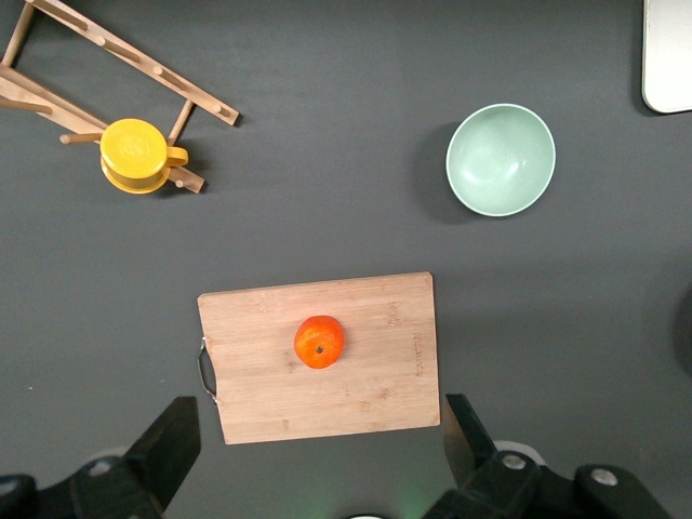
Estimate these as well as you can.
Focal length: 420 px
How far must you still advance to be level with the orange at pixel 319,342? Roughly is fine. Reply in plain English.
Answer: The approach depth from the fingertips to the orange at pixel 319,342 is about 37cm.
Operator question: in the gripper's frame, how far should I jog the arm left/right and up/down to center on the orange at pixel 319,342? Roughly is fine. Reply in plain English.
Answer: In the gripper frame, pointing the fingers straight at the orange at pixel 319,342 calls for a shift of 3cm left and 7cm down.
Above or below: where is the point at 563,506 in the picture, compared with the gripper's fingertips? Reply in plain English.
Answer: In the picture, the point at 563,506 is below the gripper's fingertips.
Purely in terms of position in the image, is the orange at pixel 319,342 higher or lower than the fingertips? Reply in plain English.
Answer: The orange at pixel 319,342 is higher in the image.
